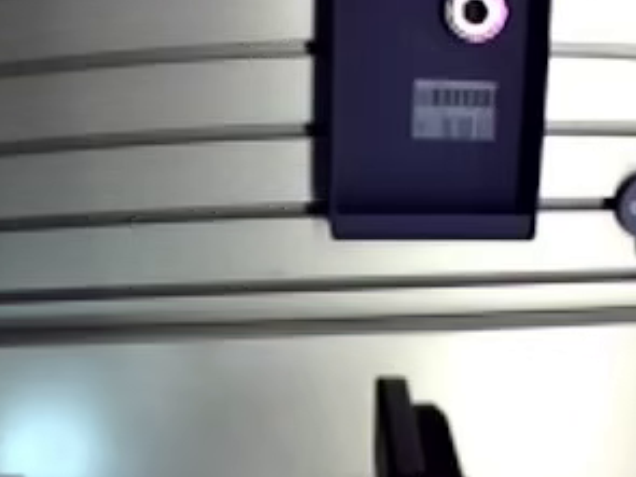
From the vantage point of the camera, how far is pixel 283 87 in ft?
1.609

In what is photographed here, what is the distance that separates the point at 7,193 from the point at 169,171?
0.107 meters

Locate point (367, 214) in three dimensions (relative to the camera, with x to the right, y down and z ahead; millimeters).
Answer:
(29, -14, 493)

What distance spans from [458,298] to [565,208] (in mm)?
93

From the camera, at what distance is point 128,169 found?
1.649 feet

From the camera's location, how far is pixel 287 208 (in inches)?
20.40

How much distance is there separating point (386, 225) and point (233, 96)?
0.393 ft

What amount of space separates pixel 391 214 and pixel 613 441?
9.74 inches

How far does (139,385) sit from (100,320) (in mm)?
50

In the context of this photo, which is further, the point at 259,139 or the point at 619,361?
the point at 619,361

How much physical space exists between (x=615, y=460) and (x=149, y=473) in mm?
341

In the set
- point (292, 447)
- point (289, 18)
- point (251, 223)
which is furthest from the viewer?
point (292, 447)

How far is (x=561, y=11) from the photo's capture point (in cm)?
47.9

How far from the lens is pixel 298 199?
20.16 inches

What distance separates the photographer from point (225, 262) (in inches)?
20.58

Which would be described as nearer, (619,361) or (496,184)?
(496,184)

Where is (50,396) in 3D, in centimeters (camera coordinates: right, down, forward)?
(-18.1, 10.5, 53.3)

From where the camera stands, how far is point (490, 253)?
0.527m

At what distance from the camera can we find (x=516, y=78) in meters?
0.486

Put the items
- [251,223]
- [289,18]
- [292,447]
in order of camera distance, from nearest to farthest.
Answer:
[289,18]
[251,223]
[292,447]

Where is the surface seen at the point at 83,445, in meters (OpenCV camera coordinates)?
(-0.164, 0.142, 0.546)

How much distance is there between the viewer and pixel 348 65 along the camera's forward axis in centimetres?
48.1
